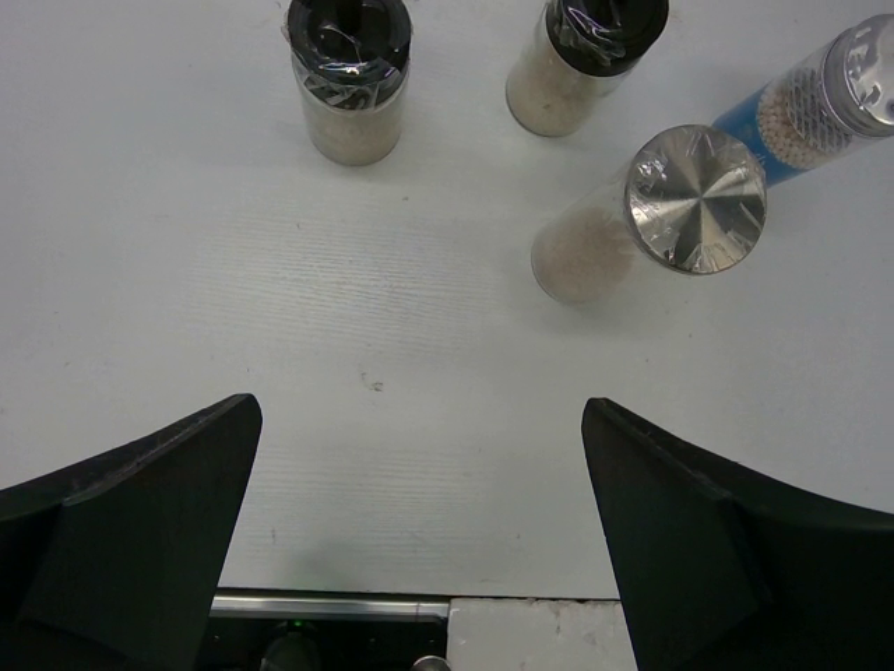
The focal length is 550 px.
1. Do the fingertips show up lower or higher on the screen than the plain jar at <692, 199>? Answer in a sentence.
In the frame, the fingertips appear lower than the plain jar at <692, 199>.
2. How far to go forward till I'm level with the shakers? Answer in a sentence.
The shakers are 0.184 metres ahead.
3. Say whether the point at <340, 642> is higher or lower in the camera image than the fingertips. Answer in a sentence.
The point at <340, 642> is lower in the camera image.
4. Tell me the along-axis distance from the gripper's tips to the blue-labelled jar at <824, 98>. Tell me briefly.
Looks like 0.188 metres.
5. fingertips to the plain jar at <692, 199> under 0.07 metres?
Nope.
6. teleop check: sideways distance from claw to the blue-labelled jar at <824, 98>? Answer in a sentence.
My estimate is 0.198 metres to the right.
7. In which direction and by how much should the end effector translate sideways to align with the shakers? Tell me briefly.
Roughly 0.040 metres to the left.
